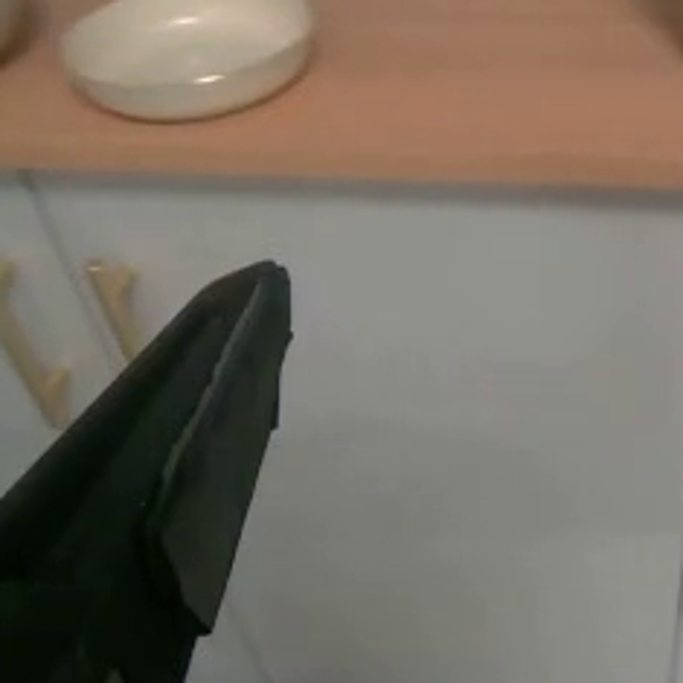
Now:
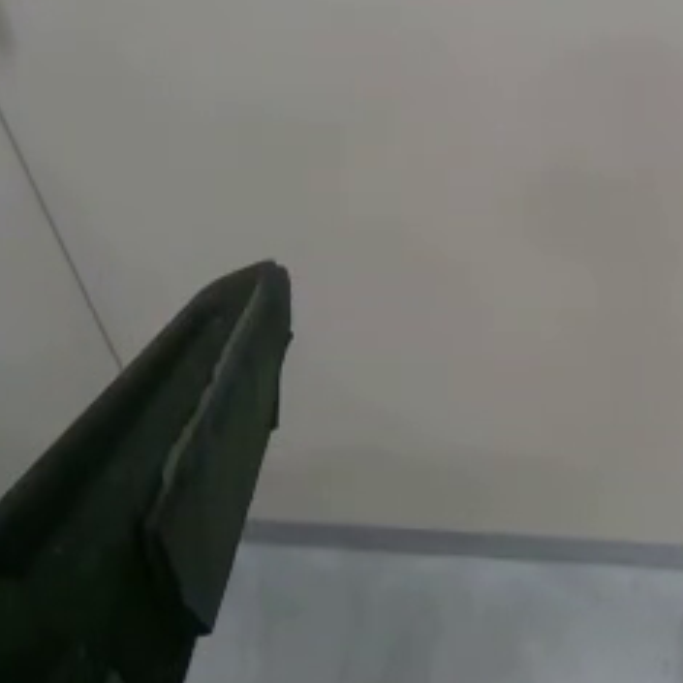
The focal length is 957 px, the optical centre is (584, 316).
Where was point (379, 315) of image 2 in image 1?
[434, 590]
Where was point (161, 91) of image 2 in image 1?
[287, 470]
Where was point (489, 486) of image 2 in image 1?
out of view
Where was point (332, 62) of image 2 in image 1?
[410, 462]
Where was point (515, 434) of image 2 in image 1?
[533, 659]
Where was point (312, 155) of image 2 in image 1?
[391, 506]
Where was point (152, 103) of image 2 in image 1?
[280, 475]
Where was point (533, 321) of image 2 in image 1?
[548, 598]
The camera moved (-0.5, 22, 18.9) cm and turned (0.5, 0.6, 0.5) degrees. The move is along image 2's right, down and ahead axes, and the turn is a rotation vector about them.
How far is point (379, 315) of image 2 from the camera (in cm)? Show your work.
Match in image 1: (434, 590)
Lens distortion: small
Corrected for the turn = (434, 590) rotated by (-0.5, -0.6, -0.5) degrees = (426, 601)
Disparity in y = 601 − 315 = 286 px
Pixels from centre = 601 − 316 = 285 px
Depth = (focal length × move down − pixels from centre × move ahead) ÷ disparity = (957 × 22 − 285 × 18.9) ÷ 286 = (21054 − 5386.5) ÷ 286 = 15667.5 ÷ 286 = 54.8 cm
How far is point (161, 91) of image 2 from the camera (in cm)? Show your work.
Match in image 1: (287, 470)
Lens distortion: small
Corrected for the turn = (287, 470) rotated by (-0.5, -0.6, -0.5) degrees = (277, 482)
Disparity in y = 482 − 91 = 391 px
Pixels from centre = 482 − 316 = 166 px
Depth = (focal length × move down − pixels from centre × move ahead) ÷ disparity = (957 × 22 − 166 × 18.9) ÷ 391 = (21054 − 3137.4) ÷ 391 = 17916.6 ÷ 391 = 45.8 cm
